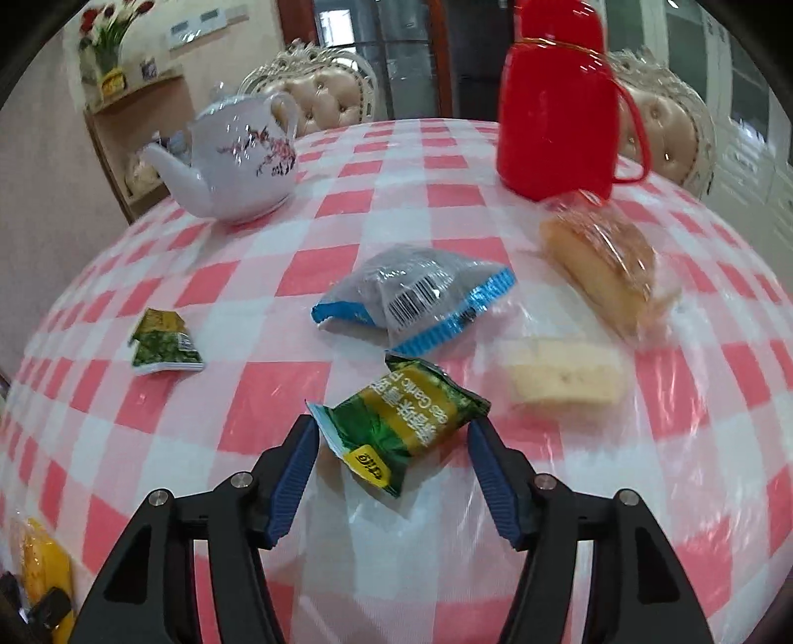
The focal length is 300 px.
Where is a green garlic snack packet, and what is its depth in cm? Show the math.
Location: (402, 426)
Edge pixels: (341, 459), (441, 370)
Span in pixels = sqrt((441 - 341)**2 + (459 - 370)**2) = 134 px
Real span ~ 5.2 cm
Depth = focal length * real span / span in pixels = 300 * 5.2 / 134 = 11.6 cm
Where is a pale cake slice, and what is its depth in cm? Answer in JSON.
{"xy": [565, 382], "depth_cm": 11.2}
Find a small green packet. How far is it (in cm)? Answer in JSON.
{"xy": [164, 342], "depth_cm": 14.8}
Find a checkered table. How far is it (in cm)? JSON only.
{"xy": [194, 446], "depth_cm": 12.8}
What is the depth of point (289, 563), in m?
0.091
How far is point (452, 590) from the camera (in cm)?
8.0
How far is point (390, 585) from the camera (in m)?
0.084
